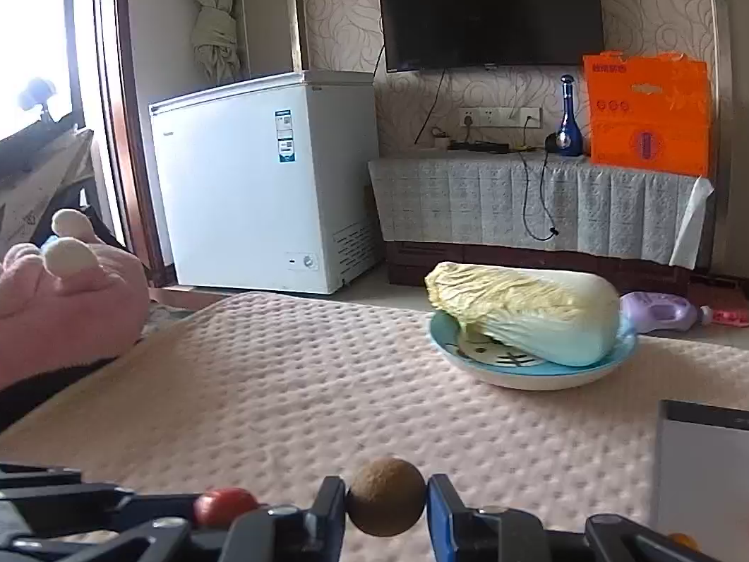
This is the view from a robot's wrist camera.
Prompt: For the light blue dish at (524, 376) to reach the round brown fruit at (387, 488), which depth direction relative to the camera is needed: farther or closer?
a: closer b: farther
Response: a: closer

Prompt: I need the image direction: is the pink plush toy up or down from the round brown fruit at (387, 488) in this shot?
a: down b: up
Response: b: up

Prompt: camera-relative depth of the round brown fruit at (387, 488) versus the pink plush toy: closer or farther?
a: farther b: closer
Response: b: closer

